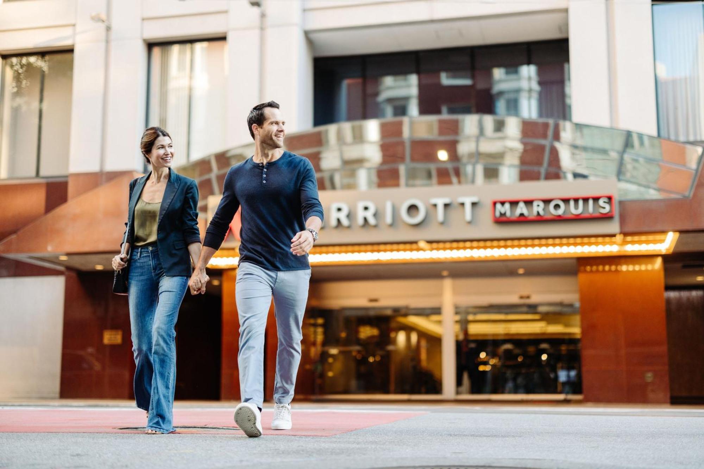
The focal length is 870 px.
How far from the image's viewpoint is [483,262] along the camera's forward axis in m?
17.5

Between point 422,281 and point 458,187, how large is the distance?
4548 mm

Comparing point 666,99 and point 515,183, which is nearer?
point 515,183

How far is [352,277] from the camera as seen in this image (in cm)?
1905

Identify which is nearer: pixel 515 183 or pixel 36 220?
pixel 515 183

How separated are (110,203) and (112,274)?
3.18 metres

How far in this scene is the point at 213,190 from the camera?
1720cm

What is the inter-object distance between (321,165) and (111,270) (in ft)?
20.0

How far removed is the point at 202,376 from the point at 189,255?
55.6ft

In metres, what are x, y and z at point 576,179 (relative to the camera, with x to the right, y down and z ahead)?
(3.72, -0.91, 14.46)

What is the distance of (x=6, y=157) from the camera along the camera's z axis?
2105 centimetres

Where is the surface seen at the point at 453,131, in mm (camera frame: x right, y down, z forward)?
(1829, -1864, 15680)

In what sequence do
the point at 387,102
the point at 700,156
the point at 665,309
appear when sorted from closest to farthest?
the point at 700,156 → the point at 665,309 → the point at 387,102

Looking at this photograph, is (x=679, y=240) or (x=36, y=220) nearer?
(x=679, y=240)

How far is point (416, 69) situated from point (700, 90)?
6.12m

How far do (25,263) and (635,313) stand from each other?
45.5ft

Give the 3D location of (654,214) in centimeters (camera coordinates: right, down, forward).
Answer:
(497, -33, 1430)

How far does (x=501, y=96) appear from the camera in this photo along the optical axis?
19.3m

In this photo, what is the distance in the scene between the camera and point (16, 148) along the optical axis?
2105cm

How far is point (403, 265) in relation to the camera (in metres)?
17.8

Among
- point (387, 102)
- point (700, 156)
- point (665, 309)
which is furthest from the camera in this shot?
point (387, 102)

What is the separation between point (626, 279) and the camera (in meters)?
16.1

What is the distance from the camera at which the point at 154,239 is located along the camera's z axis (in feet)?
18.3
